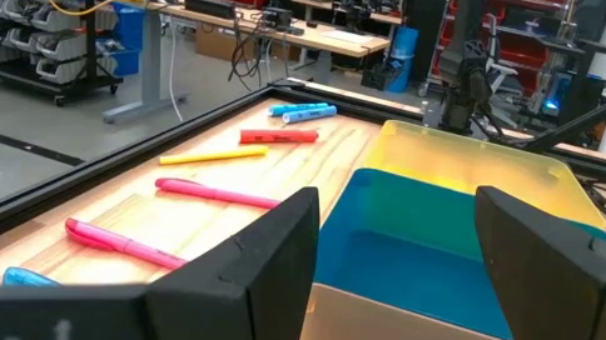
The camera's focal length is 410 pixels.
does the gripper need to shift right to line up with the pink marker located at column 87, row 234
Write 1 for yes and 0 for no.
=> 0
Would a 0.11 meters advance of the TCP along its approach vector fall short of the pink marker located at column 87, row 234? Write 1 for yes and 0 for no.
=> 1
